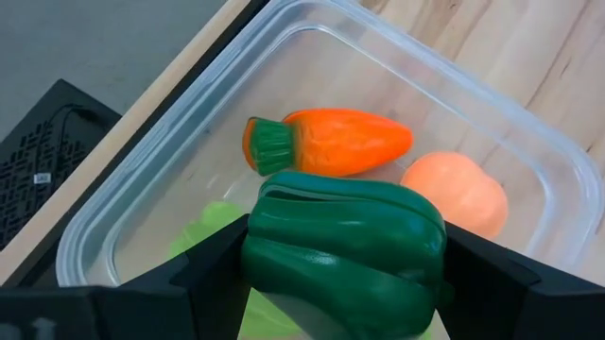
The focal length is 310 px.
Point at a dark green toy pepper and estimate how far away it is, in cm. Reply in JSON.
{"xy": [345, 240], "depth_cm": 7.5}
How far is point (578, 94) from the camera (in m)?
0.213
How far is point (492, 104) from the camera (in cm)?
13.3
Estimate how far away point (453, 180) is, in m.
0.143
